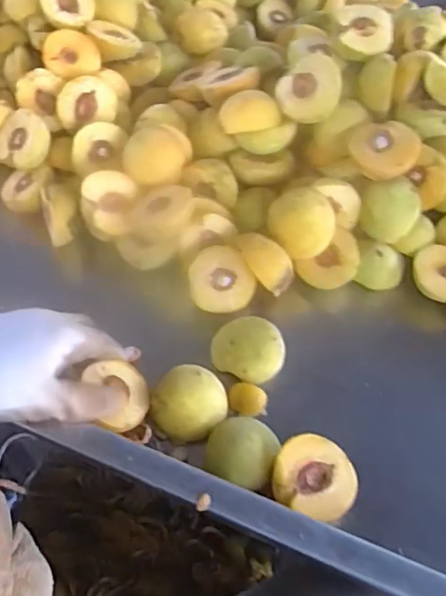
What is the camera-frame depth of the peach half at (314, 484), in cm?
40.7
